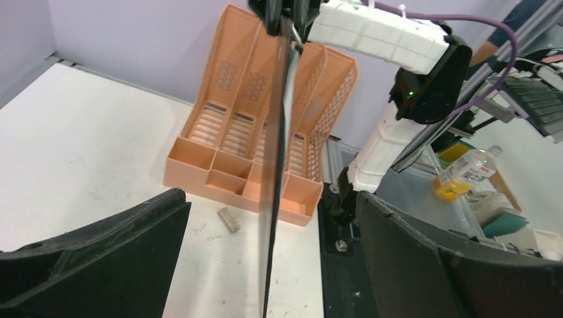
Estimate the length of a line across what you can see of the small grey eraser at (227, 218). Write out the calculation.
Real size ~ 5.6 cm
Edges: (221, 209), (236, 231)
Size in pixels = sqrt((236 - 221)**2 + (231 - 209)**2) = 27 px
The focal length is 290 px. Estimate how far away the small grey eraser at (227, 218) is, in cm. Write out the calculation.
Distance from the camera = focal length * real size / size in pixels = 290 * 5.6 / 27 = 60.1 cm
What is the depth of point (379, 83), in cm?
79.1
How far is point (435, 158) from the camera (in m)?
1.100
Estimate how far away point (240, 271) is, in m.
0.539
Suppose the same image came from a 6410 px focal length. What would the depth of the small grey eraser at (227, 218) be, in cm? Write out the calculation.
Distance from the camera = focal length * real size / size in pixels = 6410 * 5.6 / 27 = 1329.5 cm
